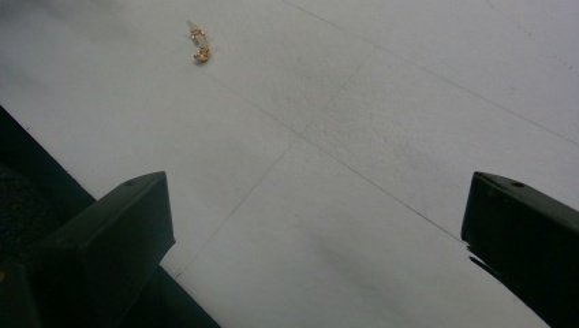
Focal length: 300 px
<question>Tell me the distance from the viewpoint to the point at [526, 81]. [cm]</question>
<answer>19.3 cm</answer>
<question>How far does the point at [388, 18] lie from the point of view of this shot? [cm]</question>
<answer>22.4 cm</answer>
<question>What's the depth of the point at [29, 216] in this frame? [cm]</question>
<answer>17.3 cm</answer>
